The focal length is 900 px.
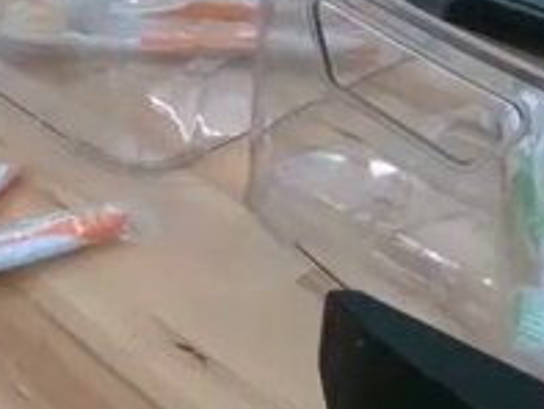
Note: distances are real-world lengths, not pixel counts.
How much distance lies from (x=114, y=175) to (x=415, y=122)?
0.421ft

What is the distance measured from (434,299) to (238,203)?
0.078m

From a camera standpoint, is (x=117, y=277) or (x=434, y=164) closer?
(x=434, y=164)

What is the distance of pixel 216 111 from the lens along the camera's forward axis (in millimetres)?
405

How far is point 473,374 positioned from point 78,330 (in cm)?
20.8

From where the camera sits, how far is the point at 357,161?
306 millimetres

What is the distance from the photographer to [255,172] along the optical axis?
0.357 metres

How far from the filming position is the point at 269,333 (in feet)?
0.974

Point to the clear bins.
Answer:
(495, 142)

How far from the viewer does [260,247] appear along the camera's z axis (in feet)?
1.089

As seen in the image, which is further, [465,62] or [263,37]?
[263,37]

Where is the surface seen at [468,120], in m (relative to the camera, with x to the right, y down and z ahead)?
(0.050, -0.023, 0.259)

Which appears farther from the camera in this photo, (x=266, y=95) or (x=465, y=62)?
(x=266, y=95)

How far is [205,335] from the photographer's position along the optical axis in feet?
0.953

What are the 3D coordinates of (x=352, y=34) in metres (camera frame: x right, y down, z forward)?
(0.022, -0.050, 0.277)

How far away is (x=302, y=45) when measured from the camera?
0.974 feet

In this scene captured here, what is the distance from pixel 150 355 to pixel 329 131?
9.5 cm

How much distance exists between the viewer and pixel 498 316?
1.030ft
